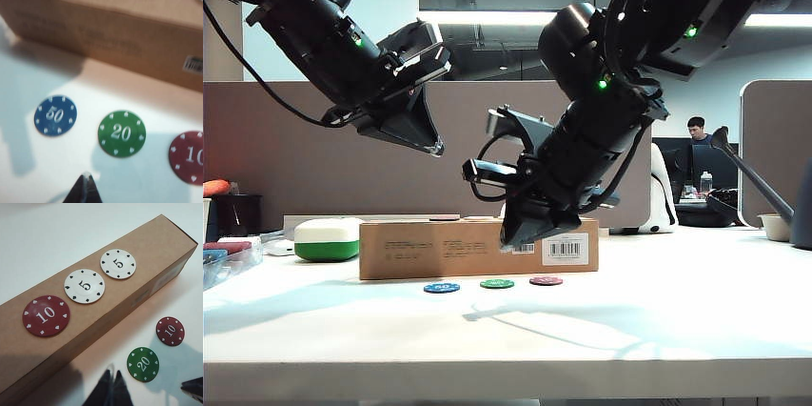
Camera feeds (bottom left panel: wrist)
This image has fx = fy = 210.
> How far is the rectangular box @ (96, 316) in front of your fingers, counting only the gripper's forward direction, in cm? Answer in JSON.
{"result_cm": 10}
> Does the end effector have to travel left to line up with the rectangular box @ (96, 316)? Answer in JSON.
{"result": true}
